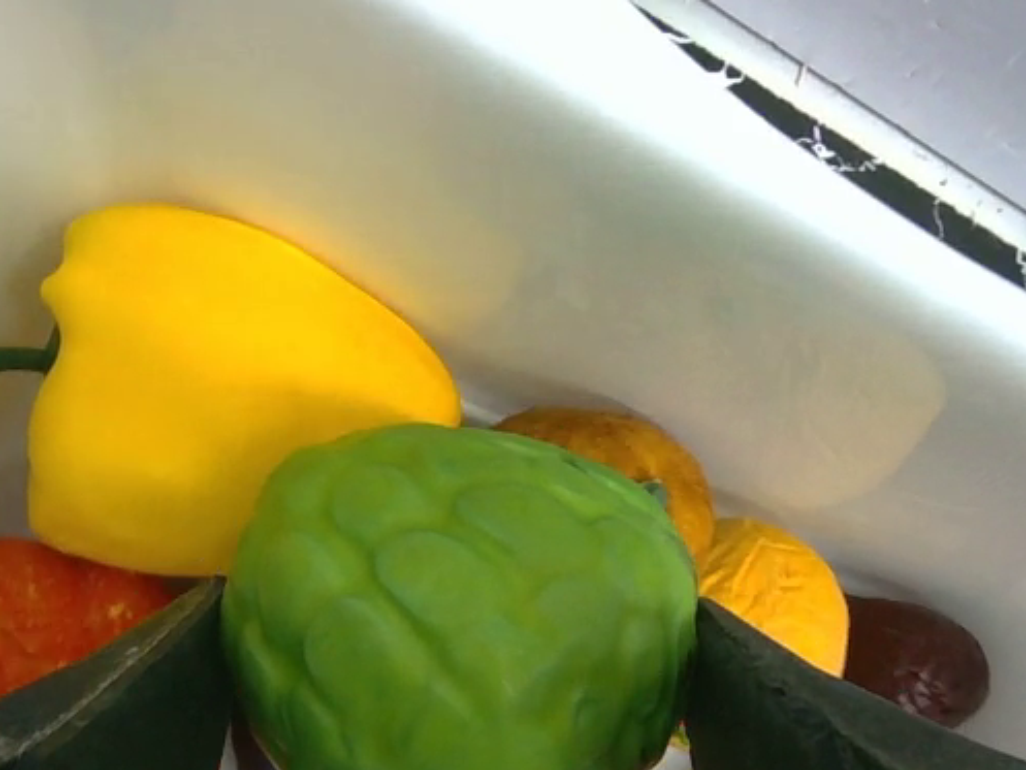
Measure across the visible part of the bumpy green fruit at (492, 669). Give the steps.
Physical size: about 6.4 cm
Edges: (222, 612), (678, 709)
Apparent size = sqrt((678 - 222)^2 + (709 - 612)^2) = 466 px
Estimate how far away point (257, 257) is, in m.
0.161
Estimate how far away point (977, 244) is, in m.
0.283
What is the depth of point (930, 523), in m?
0.188
